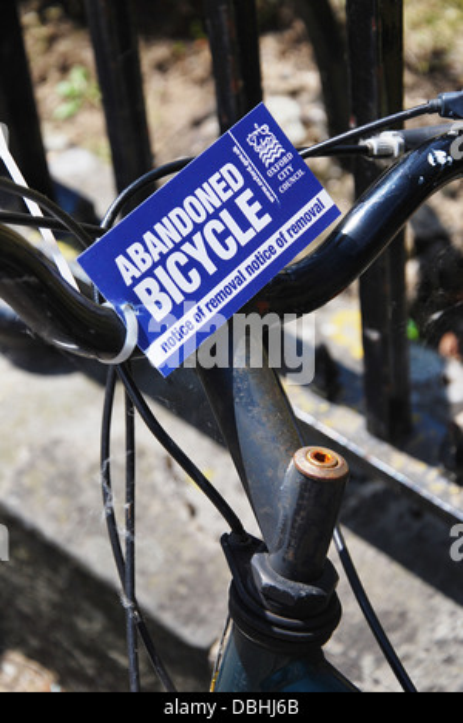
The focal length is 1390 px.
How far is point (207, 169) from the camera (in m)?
0.553
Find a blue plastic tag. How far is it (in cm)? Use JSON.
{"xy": [212, 238], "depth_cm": 55.2}
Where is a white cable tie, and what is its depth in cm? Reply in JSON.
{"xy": [128, 337], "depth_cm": 53.1}
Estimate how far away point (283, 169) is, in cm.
56.7
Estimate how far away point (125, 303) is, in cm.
54.0
